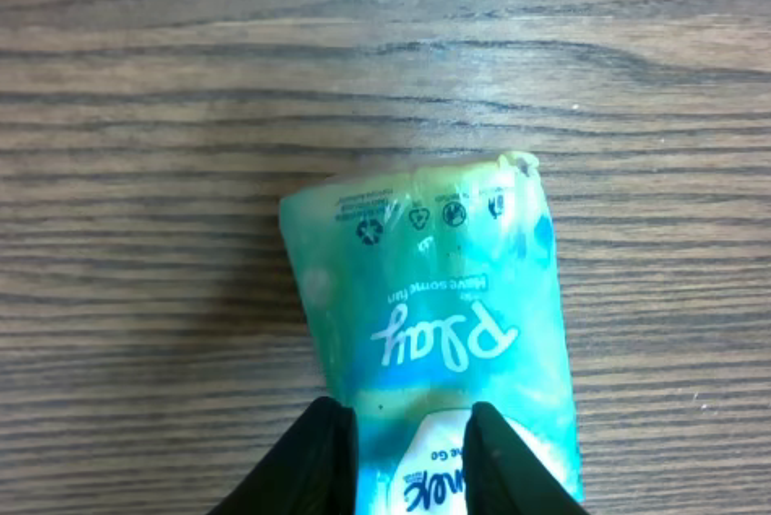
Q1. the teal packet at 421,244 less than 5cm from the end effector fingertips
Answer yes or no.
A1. Yes

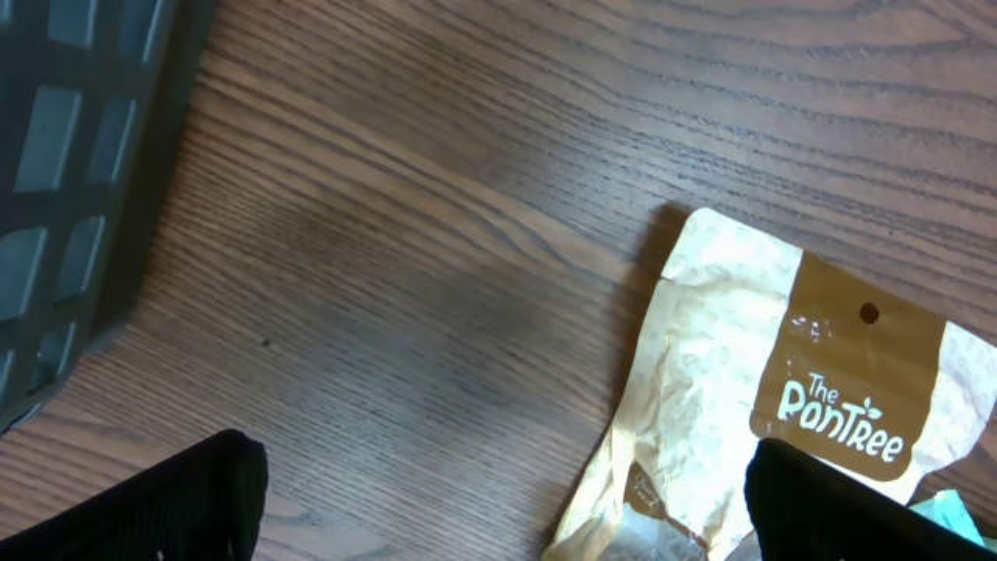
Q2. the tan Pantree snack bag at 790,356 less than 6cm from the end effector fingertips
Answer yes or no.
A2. No

